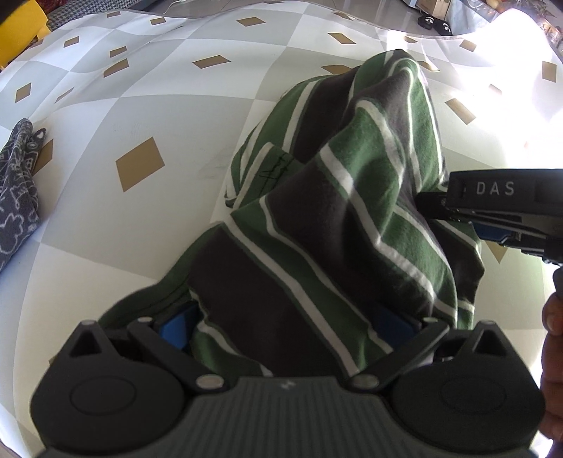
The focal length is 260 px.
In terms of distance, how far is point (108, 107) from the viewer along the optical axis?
0.228 metres

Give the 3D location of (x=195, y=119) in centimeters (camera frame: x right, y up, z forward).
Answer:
(-8.9, 11.9, 22.3)

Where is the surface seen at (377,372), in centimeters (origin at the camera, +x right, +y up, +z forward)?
(2.5, -3.6, 6.3)

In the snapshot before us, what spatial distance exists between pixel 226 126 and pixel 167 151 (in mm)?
59

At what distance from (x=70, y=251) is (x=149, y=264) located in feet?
0.285

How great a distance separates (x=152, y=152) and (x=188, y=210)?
78 mm

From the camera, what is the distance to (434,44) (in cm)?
44.3

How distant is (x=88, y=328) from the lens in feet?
0.232

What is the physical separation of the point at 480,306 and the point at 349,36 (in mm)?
499

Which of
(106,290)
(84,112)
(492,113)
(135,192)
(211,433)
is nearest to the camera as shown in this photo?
(211,433)

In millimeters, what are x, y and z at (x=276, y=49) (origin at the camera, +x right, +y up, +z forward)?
(-16, 291, 317)

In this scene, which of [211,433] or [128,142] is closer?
[211,433]

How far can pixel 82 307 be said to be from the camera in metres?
0.152

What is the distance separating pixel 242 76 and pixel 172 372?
0.298 m

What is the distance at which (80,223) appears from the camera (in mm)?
177

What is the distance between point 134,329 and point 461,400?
103mm

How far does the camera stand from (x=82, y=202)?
184mm

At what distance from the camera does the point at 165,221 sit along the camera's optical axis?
183mm

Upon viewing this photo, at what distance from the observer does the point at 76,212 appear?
0.592 ft

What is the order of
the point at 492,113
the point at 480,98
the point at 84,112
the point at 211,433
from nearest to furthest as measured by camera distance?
the point at 211,433
the point at 84,112
the point at 492,113
the point at 480,98

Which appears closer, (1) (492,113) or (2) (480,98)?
(1) (492,113)

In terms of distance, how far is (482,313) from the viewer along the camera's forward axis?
172 millimetres

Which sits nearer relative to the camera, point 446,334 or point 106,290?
point 446,334
